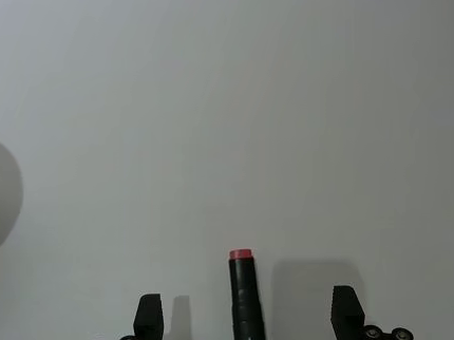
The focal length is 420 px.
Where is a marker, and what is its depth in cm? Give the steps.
Pixel: (245, 319)
Endpoints: (233, 320), (263, 317)
Apparent size = √((263 - 233)² + (320 - 317)²) = 30 px
Physical size ≈ 1.6 cm
Distance from the camera = focal length × physical size / apparent size = 420 × 1.6 / 30 = 22.4 cm
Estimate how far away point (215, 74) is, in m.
0.289
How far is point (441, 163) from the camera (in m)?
0.273
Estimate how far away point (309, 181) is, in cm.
26.4
